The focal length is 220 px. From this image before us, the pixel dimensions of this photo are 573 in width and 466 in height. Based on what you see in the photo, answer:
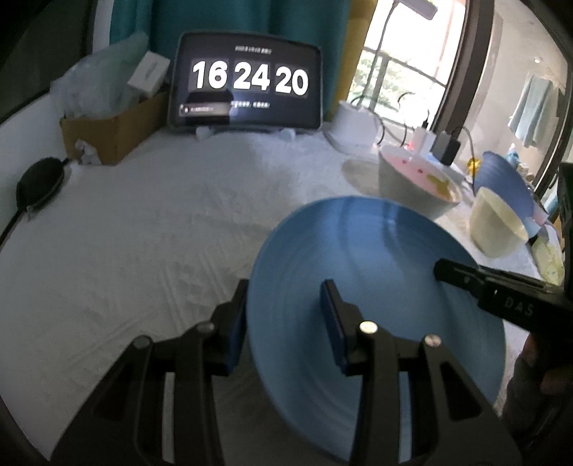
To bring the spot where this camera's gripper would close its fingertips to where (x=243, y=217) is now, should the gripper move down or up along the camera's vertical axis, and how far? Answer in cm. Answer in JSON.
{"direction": "up", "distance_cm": 4.7}

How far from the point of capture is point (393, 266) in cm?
15.9

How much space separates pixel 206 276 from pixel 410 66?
2.314 metres

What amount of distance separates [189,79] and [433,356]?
384 mm

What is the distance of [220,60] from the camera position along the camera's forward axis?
251 millimetres

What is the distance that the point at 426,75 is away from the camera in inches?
54.24

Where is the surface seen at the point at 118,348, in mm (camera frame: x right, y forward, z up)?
(-100, 90, -71)

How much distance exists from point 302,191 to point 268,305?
5.89 inches

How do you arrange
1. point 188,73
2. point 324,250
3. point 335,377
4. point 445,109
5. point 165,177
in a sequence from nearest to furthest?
point 335,377 < point 324,250 < point 165,177 < point 188,73 < point 445,109

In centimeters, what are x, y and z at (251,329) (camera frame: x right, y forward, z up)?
(-1.4, 8.4, -4.1)

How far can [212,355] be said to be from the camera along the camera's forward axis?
0.225ft

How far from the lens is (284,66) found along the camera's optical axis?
0.287m

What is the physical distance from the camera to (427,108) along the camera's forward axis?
1647 millimetres

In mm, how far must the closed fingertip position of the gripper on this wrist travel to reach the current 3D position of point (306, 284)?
13

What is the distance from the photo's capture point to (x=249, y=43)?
0.834ft

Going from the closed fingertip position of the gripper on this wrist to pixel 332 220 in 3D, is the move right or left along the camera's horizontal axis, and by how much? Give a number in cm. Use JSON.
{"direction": "right", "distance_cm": 3.6}

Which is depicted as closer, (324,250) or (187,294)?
(187,294)

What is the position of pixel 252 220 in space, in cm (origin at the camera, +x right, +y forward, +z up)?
(-2.7, 18.7, 0.9)

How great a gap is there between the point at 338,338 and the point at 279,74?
36.5 cm

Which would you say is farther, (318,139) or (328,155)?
(318,139)

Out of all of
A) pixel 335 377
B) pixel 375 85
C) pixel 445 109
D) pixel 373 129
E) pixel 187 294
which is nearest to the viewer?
pixel 335 377

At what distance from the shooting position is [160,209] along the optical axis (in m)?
0.175

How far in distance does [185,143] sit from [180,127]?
0.033 m

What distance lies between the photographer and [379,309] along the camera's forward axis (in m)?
0.135

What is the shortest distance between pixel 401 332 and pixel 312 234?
0.307 feet

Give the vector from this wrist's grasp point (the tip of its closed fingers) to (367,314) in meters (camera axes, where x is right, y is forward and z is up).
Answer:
(0.055, 0.001, -0.021)
